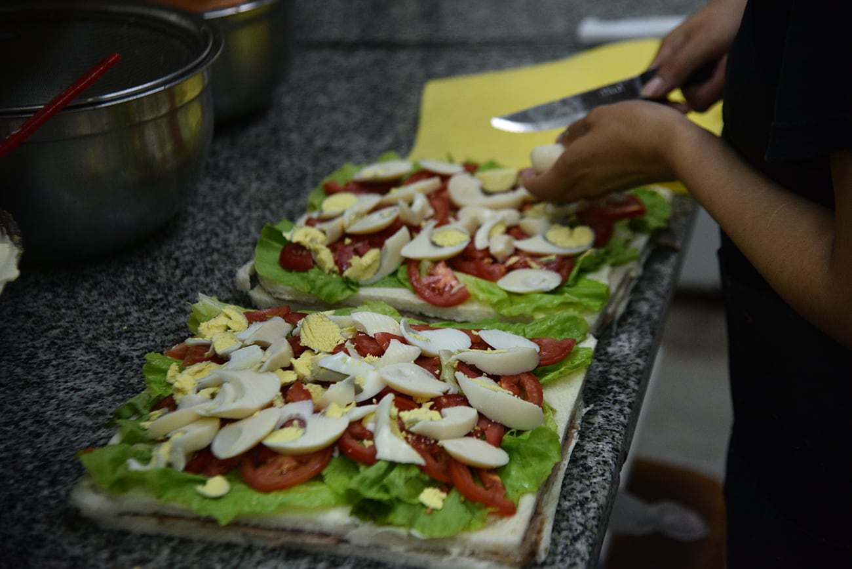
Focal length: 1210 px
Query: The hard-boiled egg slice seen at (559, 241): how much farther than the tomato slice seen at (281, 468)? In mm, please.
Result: roughly 204 millimetres
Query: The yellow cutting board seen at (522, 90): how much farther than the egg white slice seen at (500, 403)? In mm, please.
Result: roughly 466 millimetres
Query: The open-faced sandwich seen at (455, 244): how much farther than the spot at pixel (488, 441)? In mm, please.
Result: roughly 177 millimetres
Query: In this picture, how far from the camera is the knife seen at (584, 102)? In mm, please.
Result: roughly 941 millimetres
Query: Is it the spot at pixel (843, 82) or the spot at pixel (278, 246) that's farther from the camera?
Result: the spot at pixel (278, 246)
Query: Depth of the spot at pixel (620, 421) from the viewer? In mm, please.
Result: roughly 783 millimetres
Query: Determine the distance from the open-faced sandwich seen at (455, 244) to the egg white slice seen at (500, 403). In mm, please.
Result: roughly 201 millimetres
